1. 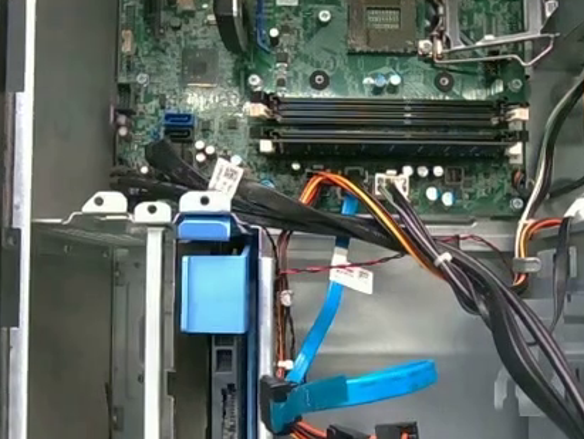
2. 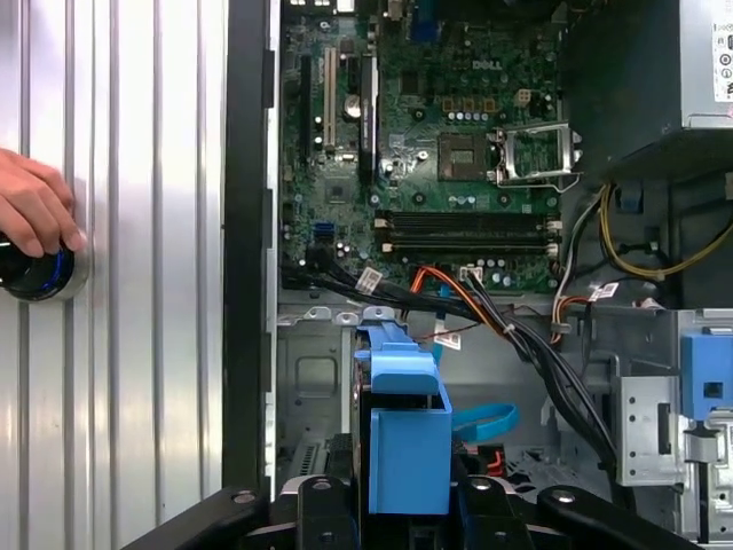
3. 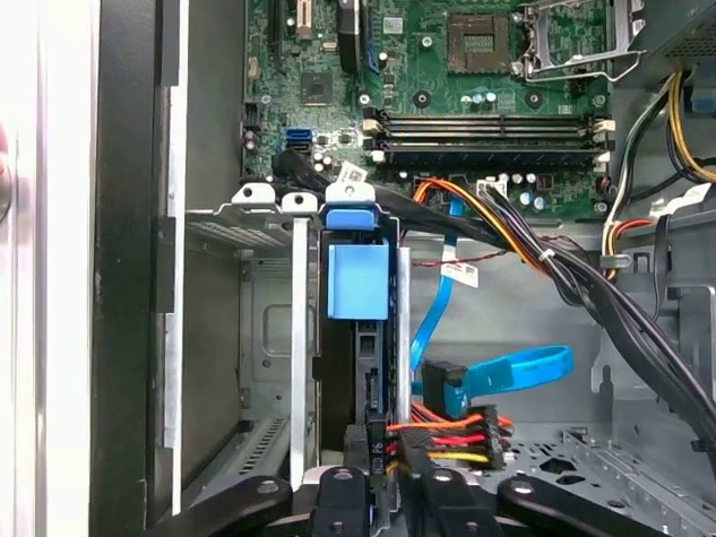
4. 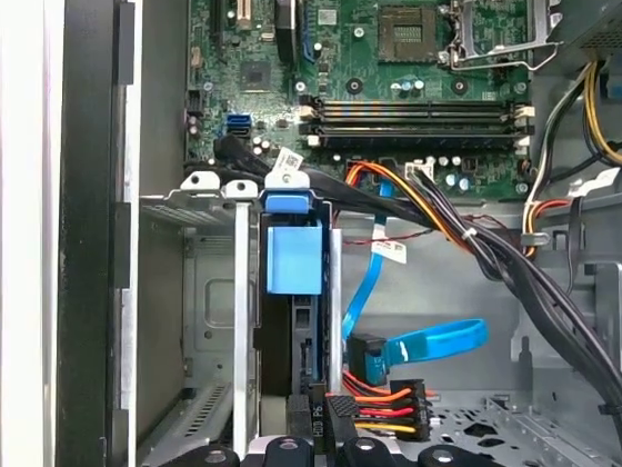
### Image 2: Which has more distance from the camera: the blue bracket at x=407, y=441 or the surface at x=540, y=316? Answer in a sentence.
It's the surface at x=540, y=316.

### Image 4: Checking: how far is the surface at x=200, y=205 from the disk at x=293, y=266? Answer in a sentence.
It's about 6.1 cm.

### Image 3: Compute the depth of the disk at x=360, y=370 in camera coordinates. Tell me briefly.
Depth: 16.1 cm.

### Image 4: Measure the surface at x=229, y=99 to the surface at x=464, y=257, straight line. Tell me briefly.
~20.8 cm

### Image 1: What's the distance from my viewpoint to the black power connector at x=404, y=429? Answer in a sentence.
The camera is 19.7 cm from the black power connector at x=404, y=429.

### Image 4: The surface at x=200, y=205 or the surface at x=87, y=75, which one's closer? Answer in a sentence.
The surface at x=87, y=75 is nearer.

